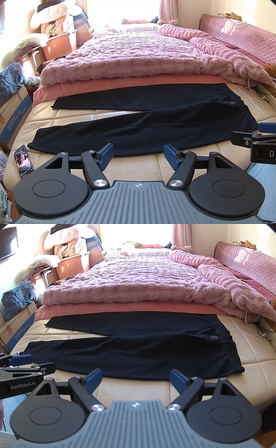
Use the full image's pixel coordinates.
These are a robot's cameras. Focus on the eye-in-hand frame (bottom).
Q: distance from camera to the waistband at pixel (229, 349)?
a) 78.1 cm
b) 37.6 cm
A: b
Q: What's the depth to the surface at (225, 317)?
a) 53.8 cm
b) 98.6 cm
A: a
Q: The surface at (166, 347) is how far from the camera?
a) 41.1 cm
b) 20.9 cm
c) 10.7 cm
d) 5.4 cm
A: a
Q: What is the depth value of the surface at (177, 403)?
a) 1.0 cm
b) 6.0 cm
c) 1.8 cm
d) 3.3 cm
A: b
Q: Please give distance of the waistband at pixel (229, 349) from the surface at (43, 276).
a) 313.1 cm
b) 480.0 cm
c) 204.2 cm
d) 133.2 cm
A: c
Q: I want to know how far the surface at (49, 411) is from the camera.
a) 4.5 cm
b) 15.0 cm
c) 8.2 cm
d) 2.5 cm
A: a
Q: Depth estimate for the surface at (60, 244), please.
a) 209.7 cm
b) 344.3 cm
c) 127.7 cm
A: c
